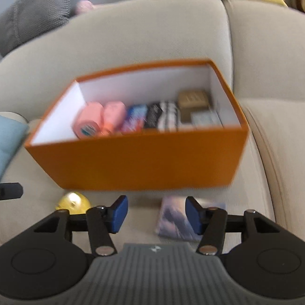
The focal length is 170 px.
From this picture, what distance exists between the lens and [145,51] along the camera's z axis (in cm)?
38.2

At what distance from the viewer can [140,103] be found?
0.372m

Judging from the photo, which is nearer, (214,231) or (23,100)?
(214,231)

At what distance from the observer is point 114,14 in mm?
347

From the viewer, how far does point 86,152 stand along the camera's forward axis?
206 millimetres

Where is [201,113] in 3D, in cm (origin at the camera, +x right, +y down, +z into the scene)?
(8.3, -6.7, 28.7)

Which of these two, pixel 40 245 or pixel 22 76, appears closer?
pixel 40 245

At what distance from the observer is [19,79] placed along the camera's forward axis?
461 mm

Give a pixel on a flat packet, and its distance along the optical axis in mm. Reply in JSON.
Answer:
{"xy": [174, 222], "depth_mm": 205}

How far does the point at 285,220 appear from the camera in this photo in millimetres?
187

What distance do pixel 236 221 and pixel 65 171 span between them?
9.55 inches

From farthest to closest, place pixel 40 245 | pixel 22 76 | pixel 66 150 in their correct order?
pixel 22 76 → pixel 66 150 → pixel 40 245

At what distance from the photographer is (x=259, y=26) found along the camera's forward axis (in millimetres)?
296

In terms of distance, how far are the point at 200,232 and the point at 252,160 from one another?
236mm

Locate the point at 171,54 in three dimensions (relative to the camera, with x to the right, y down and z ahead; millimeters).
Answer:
(42, -237, 376)

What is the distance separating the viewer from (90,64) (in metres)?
0.414

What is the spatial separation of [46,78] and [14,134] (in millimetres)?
199
